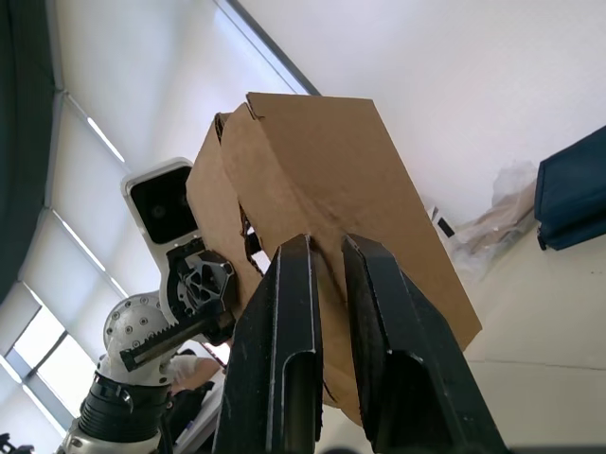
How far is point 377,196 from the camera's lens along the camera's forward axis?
0.127m

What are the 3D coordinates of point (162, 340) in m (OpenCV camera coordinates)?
(-0.066, 0.054, 0.173)

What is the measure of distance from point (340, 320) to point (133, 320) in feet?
0.732

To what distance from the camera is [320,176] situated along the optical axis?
0.113m

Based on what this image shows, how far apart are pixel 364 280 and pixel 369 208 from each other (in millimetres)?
52

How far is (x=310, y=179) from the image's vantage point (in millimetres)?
110

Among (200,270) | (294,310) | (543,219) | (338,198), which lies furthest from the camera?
(543,219)

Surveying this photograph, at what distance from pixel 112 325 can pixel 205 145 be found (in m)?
0.201

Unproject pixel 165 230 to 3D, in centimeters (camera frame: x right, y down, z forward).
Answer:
(-8.3, 0.3, 22.2)

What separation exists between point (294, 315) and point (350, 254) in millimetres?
27

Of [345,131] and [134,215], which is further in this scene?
[134,215]

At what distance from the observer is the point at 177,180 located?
0.728ft

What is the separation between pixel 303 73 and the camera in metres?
0.934

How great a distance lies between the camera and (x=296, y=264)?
7.9cm

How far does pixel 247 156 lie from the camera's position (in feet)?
0.381

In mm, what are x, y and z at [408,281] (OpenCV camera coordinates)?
(20, 11, 73)

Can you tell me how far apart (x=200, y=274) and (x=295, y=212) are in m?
0.089

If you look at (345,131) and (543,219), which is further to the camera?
(543,219)

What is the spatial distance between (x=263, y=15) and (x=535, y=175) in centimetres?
73.2

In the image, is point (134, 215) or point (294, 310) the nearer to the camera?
point (294, 310)

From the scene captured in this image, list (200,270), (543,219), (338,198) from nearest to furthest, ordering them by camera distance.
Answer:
(338,198) < (200,270) < (543,219)

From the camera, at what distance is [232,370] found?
61 millimetres

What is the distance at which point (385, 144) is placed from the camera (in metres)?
0.145
